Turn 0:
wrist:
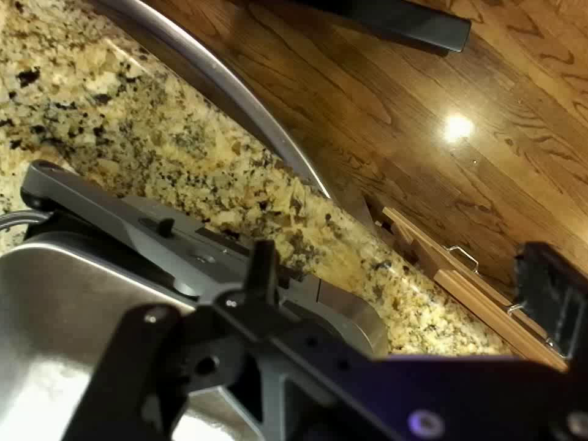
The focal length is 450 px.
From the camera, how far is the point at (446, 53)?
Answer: About 1.125 m
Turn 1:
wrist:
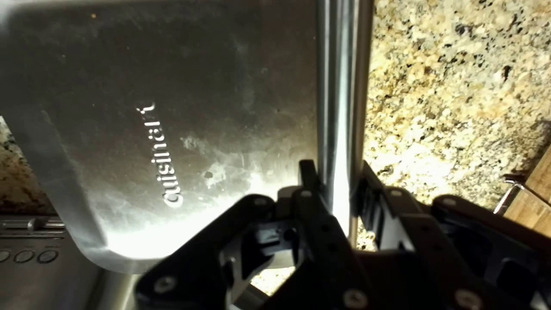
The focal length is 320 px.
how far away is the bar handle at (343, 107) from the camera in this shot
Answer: About 0.122 m
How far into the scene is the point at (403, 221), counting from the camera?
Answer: About 0.101 m
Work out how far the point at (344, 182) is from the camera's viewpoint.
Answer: About 0.137 m
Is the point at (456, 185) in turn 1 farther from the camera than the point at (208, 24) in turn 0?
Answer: No
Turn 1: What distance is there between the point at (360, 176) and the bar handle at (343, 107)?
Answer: About 0.035 m
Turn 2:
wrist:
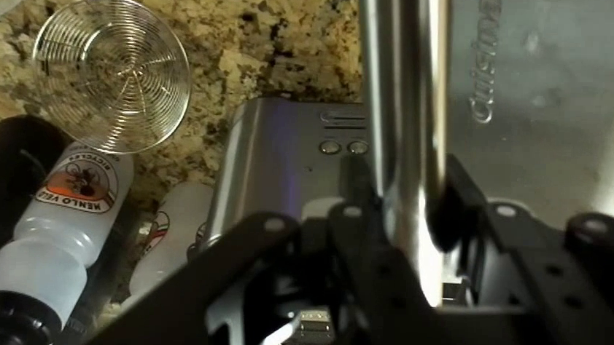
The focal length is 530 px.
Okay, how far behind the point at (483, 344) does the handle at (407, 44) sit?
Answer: About 0.027 m
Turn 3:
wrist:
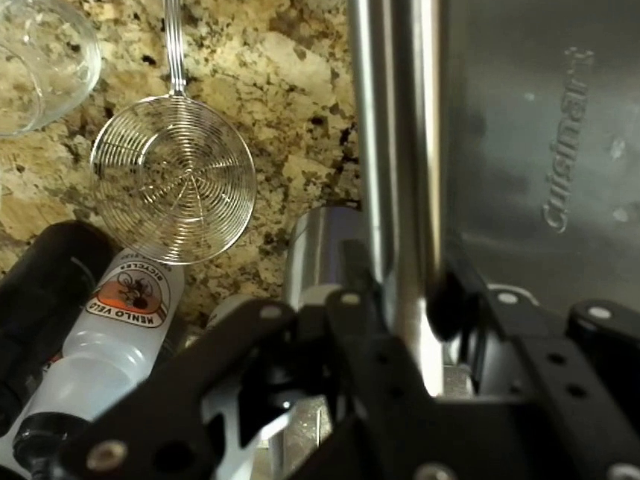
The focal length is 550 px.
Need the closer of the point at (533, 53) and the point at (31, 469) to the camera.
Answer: The point at (31, 469)
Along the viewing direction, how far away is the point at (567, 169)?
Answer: About 0.493 m
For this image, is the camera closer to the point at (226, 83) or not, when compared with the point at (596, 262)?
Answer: Yes
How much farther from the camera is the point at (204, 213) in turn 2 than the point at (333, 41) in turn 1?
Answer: 0.443 m
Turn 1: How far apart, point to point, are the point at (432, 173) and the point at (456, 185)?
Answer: About 0.053 m
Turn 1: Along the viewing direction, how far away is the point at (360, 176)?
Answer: About 0.140 m
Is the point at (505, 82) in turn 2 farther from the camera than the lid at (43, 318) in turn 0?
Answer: Yes
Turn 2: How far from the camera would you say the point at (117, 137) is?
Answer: About 0.517 m
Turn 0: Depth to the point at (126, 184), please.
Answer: About 0.390 m
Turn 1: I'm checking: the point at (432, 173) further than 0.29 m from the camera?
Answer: Yes
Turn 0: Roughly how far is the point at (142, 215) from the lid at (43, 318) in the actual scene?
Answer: About 0.077 m
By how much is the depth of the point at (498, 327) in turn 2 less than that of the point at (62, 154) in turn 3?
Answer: 0.394 m
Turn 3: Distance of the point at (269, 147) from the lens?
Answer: About 0.470 m
